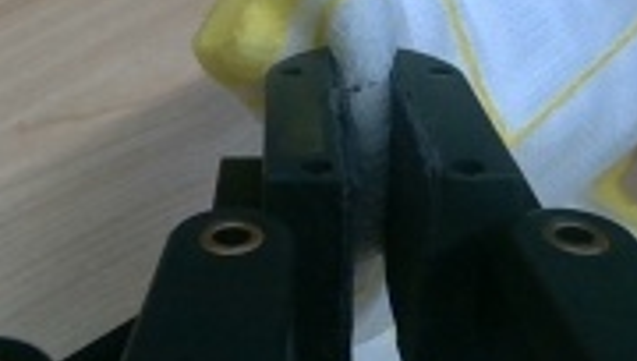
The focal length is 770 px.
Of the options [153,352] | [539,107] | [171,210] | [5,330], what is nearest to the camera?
[153,352]

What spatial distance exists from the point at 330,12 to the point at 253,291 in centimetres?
4.7

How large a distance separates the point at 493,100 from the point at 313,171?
4.1 cm

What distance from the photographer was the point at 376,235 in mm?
97

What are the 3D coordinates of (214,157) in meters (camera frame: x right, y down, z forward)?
(-0.030, -0.007, 0.216)

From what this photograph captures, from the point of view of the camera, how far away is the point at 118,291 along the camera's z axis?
0.631ft

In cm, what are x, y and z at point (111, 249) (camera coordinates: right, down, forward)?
(-5.3, 1.7, 19.7)

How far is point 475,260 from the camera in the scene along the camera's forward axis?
3.07 inches

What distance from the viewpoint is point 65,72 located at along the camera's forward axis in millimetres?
221

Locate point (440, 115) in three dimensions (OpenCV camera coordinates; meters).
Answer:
(0.013, -0.007, 0.086)

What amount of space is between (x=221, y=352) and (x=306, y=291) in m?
0.022

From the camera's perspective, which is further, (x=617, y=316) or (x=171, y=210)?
(x=171, y=210)

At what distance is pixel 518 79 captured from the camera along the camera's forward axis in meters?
0.113

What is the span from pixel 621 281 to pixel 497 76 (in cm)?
5.0

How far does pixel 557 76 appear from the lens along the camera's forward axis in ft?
0.392

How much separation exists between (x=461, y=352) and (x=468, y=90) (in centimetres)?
3.0

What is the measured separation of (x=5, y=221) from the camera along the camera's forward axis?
7.72 inches

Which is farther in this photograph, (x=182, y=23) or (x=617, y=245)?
(x=182, y=23)

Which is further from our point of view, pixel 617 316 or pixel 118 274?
pixel 118 274

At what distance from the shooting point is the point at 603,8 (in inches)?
5.09

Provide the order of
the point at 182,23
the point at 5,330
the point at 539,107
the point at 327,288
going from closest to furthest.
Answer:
the point at 327,288 < the point at 539,107 < the point at 5,330 < the point at 182,23

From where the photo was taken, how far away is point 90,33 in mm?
230
